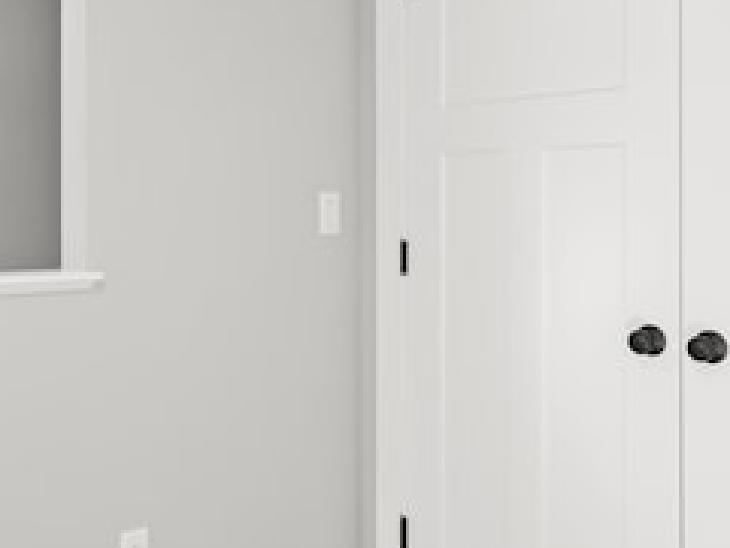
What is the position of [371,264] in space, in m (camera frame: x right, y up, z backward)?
(0.01, 0.03, -2.76)

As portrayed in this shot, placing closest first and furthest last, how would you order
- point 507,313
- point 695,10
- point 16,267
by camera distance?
point 695,10, point 507,313, point 16,267

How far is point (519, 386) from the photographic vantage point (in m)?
2.43

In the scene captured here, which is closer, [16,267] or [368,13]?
[368,13]

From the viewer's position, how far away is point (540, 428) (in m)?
2.39

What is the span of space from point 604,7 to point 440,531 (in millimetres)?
1369

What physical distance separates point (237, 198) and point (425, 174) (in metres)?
0.50

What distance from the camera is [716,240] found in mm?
2071

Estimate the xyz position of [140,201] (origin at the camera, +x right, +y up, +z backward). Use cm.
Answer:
(-54, 18, -226)

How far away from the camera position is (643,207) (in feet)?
7.14

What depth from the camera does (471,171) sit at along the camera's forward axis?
249 cm

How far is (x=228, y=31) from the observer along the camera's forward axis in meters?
2.42

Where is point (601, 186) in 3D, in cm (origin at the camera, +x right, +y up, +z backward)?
(51, 20, -225)

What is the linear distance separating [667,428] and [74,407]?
129 cm

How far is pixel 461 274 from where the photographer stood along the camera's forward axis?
2.53m

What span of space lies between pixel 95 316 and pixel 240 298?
1.42 ft

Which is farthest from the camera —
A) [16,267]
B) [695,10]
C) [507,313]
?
[16,267]

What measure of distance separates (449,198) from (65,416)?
1108 millimetres

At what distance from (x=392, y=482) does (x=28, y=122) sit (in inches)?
71.9

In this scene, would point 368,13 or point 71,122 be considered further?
point 368,13

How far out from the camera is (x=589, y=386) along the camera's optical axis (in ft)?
7.53

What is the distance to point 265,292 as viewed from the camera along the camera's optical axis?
255cm

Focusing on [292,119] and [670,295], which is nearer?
[670,295]
